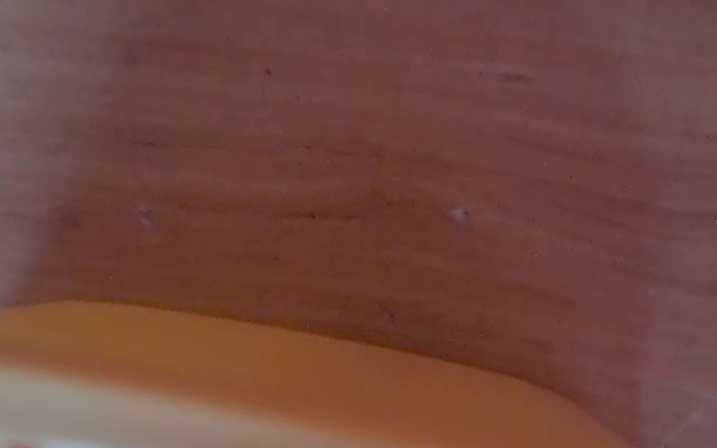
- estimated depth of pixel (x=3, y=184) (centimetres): 11
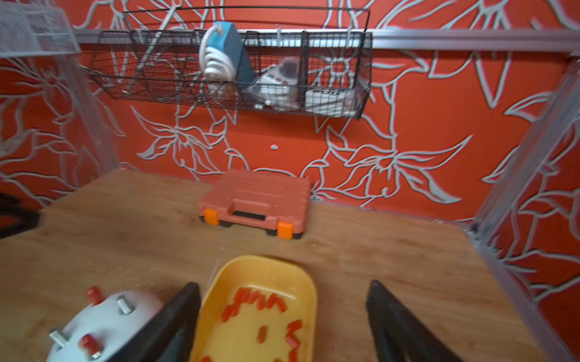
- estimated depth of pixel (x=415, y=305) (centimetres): 36
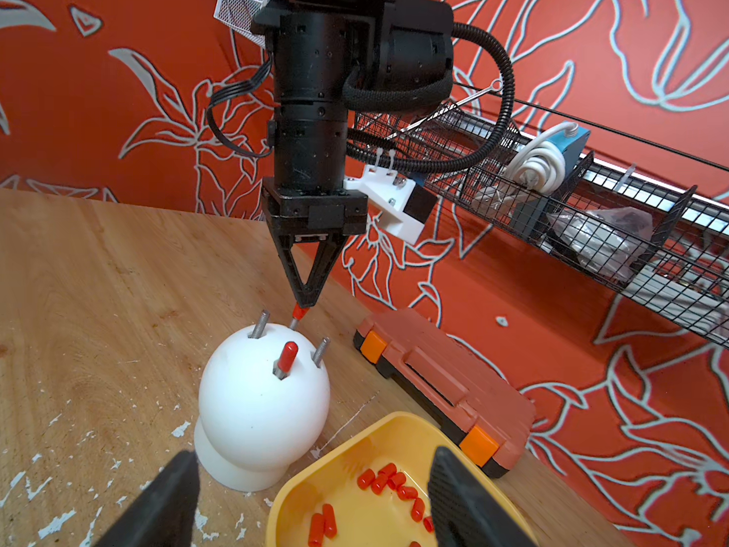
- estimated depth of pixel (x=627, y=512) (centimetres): 59
